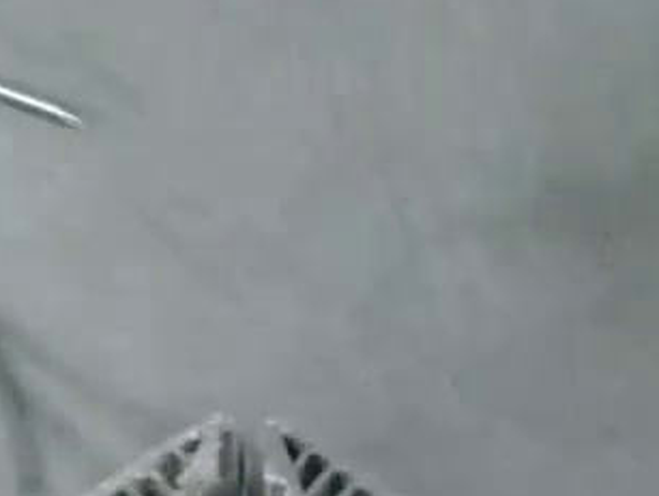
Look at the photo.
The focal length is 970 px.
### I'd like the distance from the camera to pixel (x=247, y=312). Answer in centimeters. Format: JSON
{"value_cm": 23.5}

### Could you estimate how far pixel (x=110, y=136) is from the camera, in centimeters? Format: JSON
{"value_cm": 24.4}

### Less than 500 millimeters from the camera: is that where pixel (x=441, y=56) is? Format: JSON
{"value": true}

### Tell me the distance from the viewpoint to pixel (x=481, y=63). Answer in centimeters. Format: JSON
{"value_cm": 24.0}

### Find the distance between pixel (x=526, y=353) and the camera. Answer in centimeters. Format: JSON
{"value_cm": 22.9}

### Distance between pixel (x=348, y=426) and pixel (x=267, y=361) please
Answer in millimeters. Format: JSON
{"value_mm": 25}

